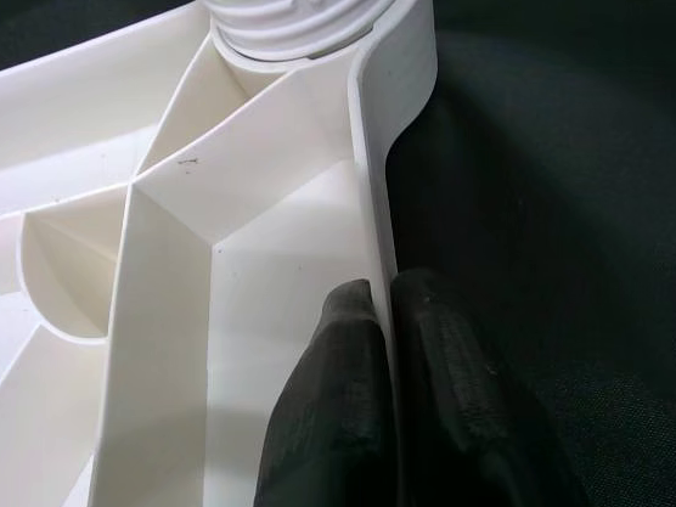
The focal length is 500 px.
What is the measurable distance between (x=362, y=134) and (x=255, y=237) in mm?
58

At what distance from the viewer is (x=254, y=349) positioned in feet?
0.454

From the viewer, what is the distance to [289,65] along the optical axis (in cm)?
12.5

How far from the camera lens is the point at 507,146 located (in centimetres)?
14.5

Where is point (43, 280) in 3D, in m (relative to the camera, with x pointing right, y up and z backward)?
(-0.083, -0.008, -0.139)

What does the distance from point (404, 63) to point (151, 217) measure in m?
0.082

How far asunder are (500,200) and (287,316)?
0.224 ft

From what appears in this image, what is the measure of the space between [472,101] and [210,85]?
0.269 feet

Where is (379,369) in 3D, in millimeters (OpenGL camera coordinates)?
(6, -15, -64)

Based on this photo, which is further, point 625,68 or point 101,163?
point 101,163

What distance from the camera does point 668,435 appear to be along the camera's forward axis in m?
0.098

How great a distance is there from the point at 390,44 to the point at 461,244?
0.055 metres

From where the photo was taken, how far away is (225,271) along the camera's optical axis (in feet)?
0.510

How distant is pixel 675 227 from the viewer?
117 mm

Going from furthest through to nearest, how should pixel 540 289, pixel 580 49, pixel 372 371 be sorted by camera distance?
pixel 580 49, pixel 540 289, pixel 372 371

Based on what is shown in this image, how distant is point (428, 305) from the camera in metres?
0.074

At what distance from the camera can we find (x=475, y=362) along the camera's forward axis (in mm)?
63

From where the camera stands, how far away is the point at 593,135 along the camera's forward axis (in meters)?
0.137

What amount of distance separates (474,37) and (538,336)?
0.348 feet

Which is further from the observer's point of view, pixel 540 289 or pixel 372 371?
pixel 540 289

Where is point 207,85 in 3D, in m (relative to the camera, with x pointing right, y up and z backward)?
(-0.040, 0.052, -0.154)

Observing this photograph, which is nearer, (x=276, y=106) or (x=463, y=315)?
(x=463, y=315)

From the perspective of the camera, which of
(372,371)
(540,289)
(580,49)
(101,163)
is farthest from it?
(101,163)
